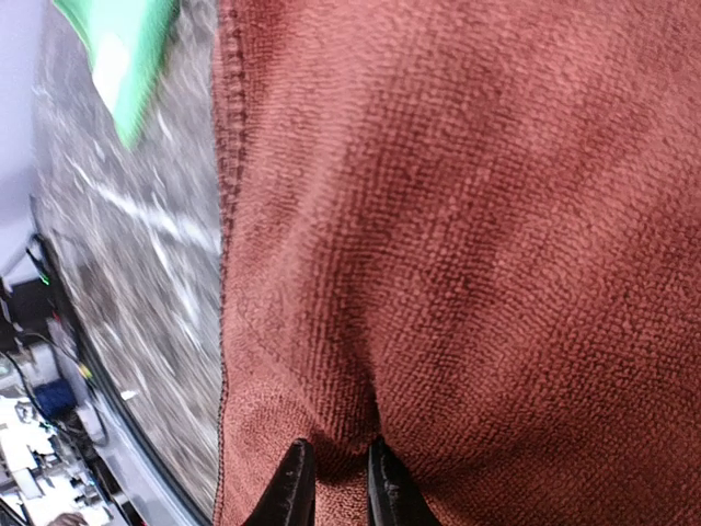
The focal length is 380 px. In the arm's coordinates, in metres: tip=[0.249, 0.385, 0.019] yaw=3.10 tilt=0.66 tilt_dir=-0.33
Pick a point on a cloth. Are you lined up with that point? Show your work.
Cloth: at (461, 183)
Spot straight below the gripper: (341, 454)
Gap right in the picture ≈ 0.026 m
Gap up in the picture ≈ 0.071 m
Picture right, in the arm's axes = (cos(yaw), sin(yaw)) = (cos(3.10), sin(3.10)) = (-0.999, 0.042)
Picture up, in the arm's axes = (-sin(yaw), cos(yaw)) = (-0.042, -0.999)
Move = gap right × picture right + gap up × picture up = 0.026 × (-0.999, 0.042) + 0.071 × (-0.042, -0.999) = (-0.029, -0.070) m
Goal = tip + move = (0.249, 0.385) + (-0.029, -0.070) = (0.220, 0.315) m
Length of the move = √((-0.029)² + (-0.070)²) = 0.076 m
Lined up (within 0.02 m)? 0.076 ≥ 0.02, so no
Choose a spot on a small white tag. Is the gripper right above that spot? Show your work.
Small white tag: at (113, 59)
Spot straight below the gripper: (341, 454)
Gap right in the picture ≈ -0.141 m
Gap up in the picture ≈ 0.134 m
Picture right, in the arm's axes = (cos(yaw), sin(yaw)) = (cos(3.10), sin(3.10)) = (-0.999, 0.042)
Picture up, in the arm's axes = (-sin(yaw), cos(yaw)) = (-0.042, -0.999)
Move = gap right × picture right + gap up × picture up = -0.141 × (-0.999, 0.042) + 0.134 × (-0.042, -0.999) = (0.135, -0.140) m
Goal = tip + move = (0.249, 0.385) + (0.135, -0.140) = (0.384, 0.245) m
Length of the move = √(0.135² + (-0.140)²) = 0.194 m
Lined up (within 0.02 m)? 0.194 ≥ 0.02, so no
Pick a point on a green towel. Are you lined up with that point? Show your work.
Green towel: at (123, 33)
Spot straight below the gripper: (341, 454)
Gap right in the picture ≈ -0.128 m
Gap up in the picture ≈ 0.144 m
Picture right, in the arm's axes = (cos(yaw), sin(yaw)) = (cos(3.10), sin(3.10)) = (-0.999, 0.042)
Picture up, in the arm's axes = (-sin(yaw), cos(yaw)) = (-0.042, -0.999)
Move = gap right × picture right + gap up × picture up = -0.128 × (-0.999, 0.042) + 0.144 × (-0.042, -0.999) = (0.122, -0.149) m
Goal = tip + move = (0.249, 0.385) + (0.122, -0.149) = (0.371, 0.236) m
Length of the move = √(0.122² + (-0.149)²) = 0.193 m
Lined up (within 0.02 m)? 0.193 ≥ 0.02, so no
